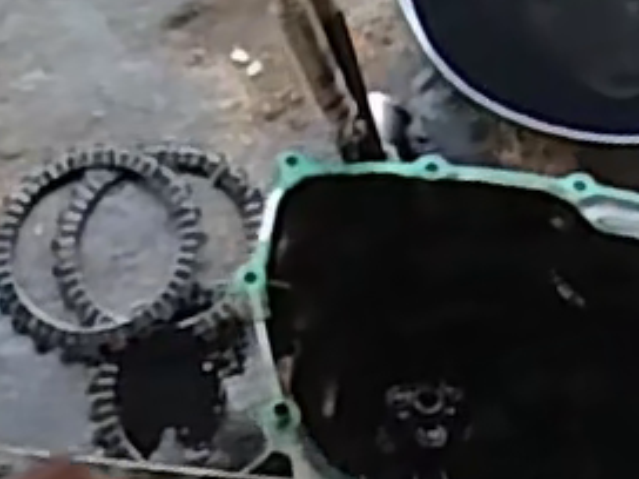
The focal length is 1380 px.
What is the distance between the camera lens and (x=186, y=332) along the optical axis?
71.0 cm

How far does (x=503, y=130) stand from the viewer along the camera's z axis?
73.4 cm

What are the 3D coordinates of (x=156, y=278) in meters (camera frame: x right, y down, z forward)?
(-0.085, 0.020, 0.722)

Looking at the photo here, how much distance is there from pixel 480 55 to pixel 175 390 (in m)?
0.243

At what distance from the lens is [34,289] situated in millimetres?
726

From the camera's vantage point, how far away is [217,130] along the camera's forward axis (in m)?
0.752

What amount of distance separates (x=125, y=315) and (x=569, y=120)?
254mm

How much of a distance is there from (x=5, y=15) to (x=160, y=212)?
151mm

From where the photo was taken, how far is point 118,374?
2.327 ft

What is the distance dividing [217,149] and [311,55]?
0.537ft

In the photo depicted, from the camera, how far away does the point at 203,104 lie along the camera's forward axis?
2.485ft

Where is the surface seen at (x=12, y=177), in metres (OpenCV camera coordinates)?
(-0.165, -0.034, 0.746)

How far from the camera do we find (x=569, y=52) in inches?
29.03

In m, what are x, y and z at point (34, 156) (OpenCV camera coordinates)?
(-0.155, -0.045, 0.749)

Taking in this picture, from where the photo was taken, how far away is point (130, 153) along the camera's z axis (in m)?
0.747

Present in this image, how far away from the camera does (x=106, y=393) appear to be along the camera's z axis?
0.708m
